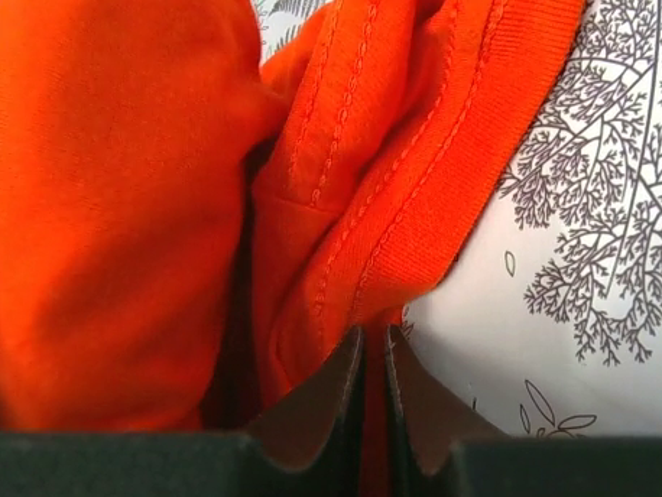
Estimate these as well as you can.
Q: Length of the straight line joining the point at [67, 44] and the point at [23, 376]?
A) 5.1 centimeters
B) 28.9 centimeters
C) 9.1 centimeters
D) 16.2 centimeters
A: A
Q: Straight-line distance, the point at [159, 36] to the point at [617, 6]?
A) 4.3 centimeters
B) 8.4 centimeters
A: B
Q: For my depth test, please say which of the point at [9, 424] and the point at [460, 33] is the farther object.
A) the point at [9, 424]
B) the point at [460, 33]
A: B
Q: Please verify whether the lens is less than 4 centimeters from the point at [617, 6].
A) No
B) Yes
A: A
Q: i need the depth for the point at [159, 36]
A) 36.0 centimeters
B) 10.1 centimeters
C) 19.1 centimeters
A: B
